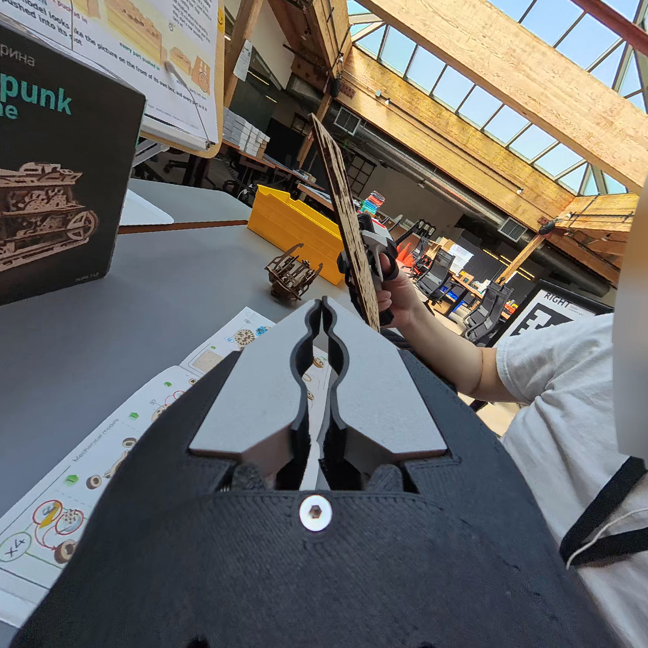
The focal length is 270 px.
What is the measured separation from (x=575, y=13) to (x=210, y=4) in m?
6.489

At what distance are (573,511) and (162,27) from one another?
0.712 m

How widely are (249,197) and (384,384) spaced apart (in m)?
4.283

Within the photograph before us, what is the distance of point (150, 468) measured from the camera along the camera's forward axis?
6.1 centimetres

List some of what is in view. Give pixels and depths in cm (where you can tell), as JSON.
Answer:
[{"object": "wooden parts sheet", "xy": [345, 224], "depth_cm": 20.0}, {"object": "booklet", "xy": [217, 357]}, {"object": "table", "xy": [158, 280], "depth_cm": 32.1}]

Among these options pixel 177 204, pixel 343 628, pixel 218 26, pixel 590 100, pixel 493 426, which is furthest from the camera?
pixel 590 100

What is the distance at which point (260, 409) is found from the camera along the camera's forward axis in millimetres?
75

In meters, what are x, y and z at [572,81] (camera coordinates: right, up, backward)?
(2.996, 2.931, -3.281)

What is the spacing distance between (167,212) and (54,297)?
325 millimetres

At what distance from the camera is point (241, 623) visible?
39 millimetres

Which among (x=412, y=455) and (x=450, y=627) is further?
(x=412, y=455)

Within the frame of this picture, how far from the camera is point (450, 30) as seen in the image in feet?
10.817

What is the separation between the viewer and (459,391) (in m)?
0.498

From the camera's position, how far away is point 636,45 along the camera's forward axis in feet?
10.014

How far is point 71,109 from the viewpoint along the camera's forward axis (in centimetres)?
16.8

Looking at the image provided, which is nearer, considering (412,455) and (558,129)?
(412,455)

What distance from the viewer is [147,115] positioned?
0.319 metres

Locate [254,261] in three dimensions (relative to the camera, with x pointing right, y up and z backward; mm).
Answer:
(-135, 122, -527)
